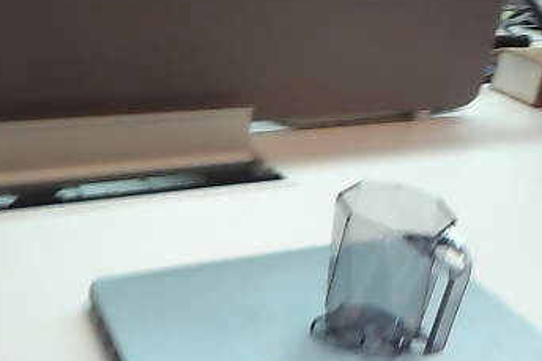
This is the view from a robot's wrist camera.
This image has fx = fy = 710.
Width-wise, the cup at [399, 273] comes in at 3.6 in.
